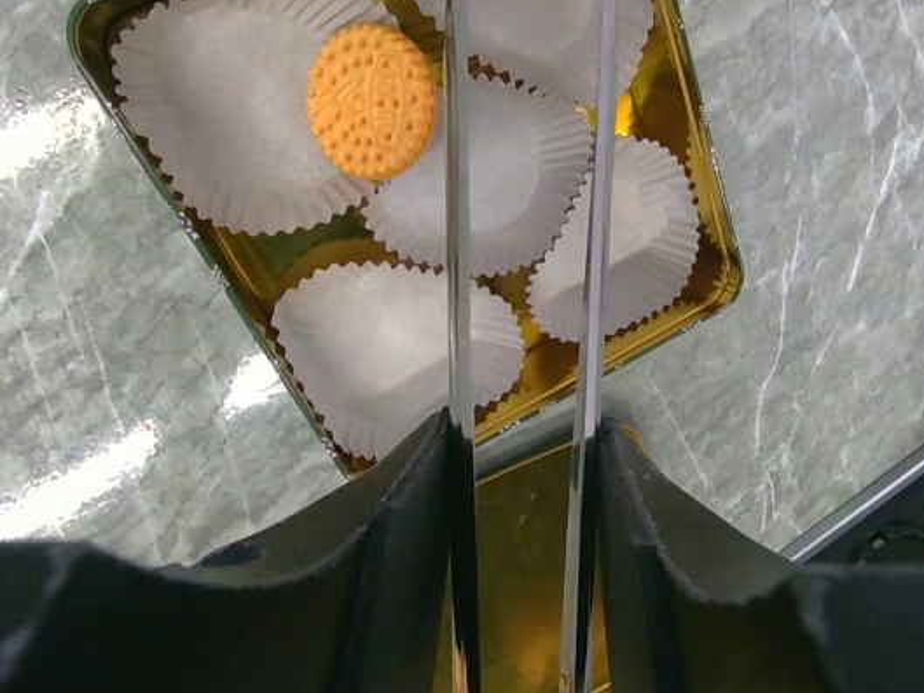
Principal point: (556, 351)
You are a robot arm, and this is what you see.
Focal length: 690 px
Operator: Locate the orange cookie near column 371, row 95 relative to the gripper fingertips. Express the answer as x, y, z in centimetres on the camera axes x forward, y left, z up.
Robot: (7.0, 5.4, 10.0)
